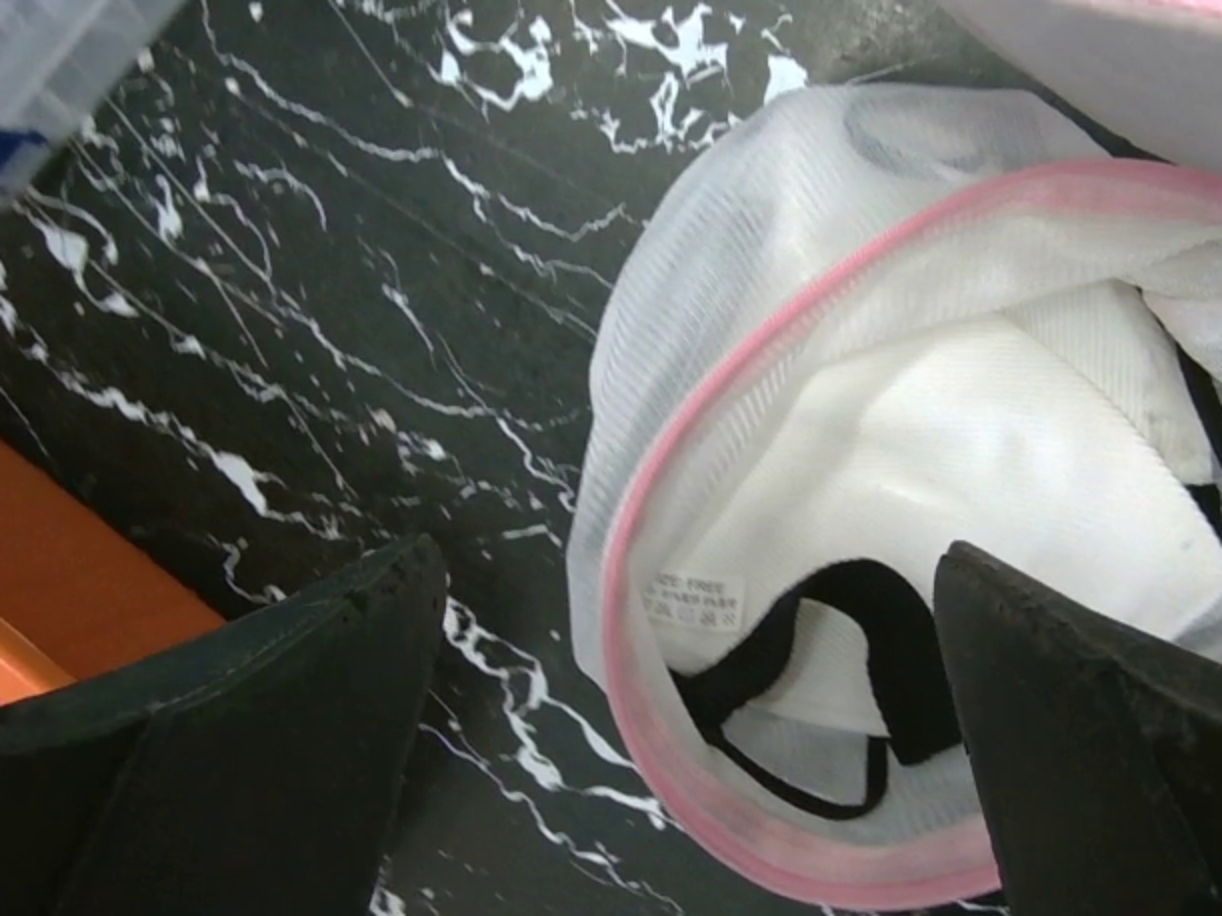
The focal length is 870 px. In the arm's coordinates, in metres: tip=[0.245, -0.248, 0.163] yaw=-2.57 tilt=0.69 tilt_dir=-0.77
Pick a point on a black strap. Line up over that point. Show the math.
Black strap: pixel (855, 587)
Going straight down, the gripper lands at: (736, 469)
Offset right in the image ≈ 0.028 m
Offset up in the image ≈ -0.030 m
Image right, in the arm's axes = (cos(yaw), sin(yaw)) = (cos(-2.57), sin(-2.57)) = (-0.841, -0.541)
Image up, in the arm's axes = (-sin(yaw), cos(yaw)) = (0.541, -0.841)
Move = offset right × image right + offset up × image up = 0.028 × (-0.841, -0.541) + (-0.030) × (0.541, -0.841) = (-0.040, 0.010) m
New position = tip + move = (0.245, -0.248) + (-0.040, 0.010) = (0.205, -0.238) m
Distance to move = √((-0.040)² + 0.010²) = 0.041 m
Lined up already (within 0.02 m)? 0.041 ≥ 0.02, so no
